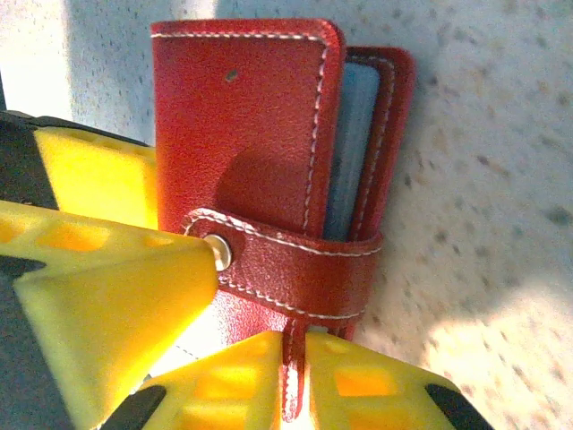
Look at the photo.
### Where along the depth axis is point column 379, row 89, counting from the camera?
It's roughly 75 mm from the lens.

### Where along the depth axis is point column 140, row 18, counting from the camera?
It's roughly 162 mm from the lens.

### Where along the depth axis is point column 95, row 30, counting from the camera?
It's roughly 201 mm from the lens.

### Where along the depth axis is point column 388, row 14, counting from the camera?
It's roughly 81 mm from the lens.

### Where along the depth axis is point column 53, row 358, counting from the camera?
It's roughly 57 mm from the lens.

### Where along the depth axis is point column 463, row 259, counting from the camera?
It's roughly 80 mm from the lens.

